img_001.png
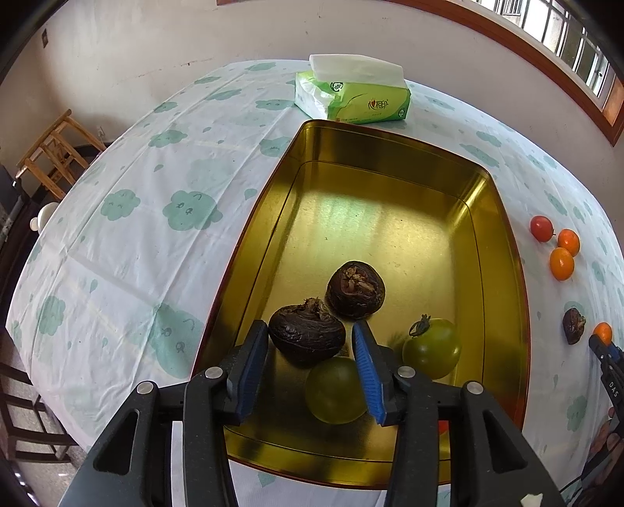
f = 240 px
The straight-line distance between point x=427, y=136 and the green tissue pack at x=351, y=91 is 125 millimeters.
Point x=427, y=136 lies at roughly 268 millimeters from the camera.
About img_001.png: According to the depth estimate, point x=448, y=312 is 153 millimeters from the camera.
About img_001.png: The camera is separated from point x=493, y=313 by 138 millimeters.
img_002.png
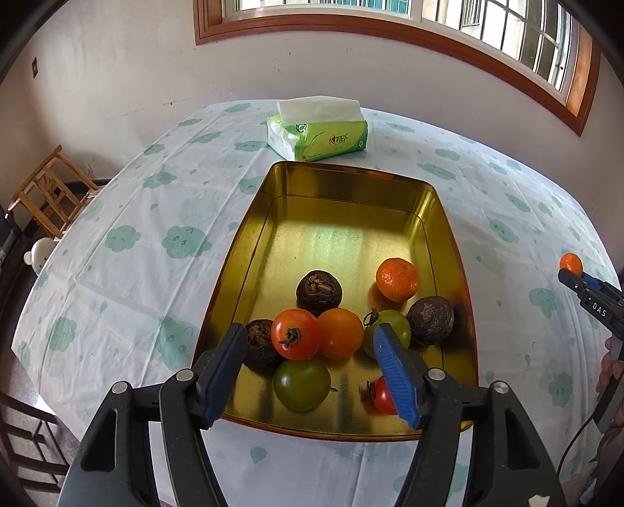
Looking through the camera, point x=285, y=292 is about 202 millimeters away.
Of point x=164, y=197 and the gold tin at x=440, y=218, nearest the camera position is the gold tin at x=440, y=218.
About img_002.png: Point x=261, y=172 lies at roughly 308 millimeters from the camera.
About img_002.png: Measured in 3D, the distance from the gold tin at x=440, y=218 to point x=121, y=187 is 467 millimeters.
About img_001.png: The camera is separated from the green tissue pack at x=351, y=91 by 220 millimeters.
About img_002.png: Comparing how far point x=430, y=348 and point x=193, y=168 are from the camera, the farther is point x=193, y=168.
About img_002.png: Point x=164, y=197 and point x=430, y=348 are 358 millimeters apart.
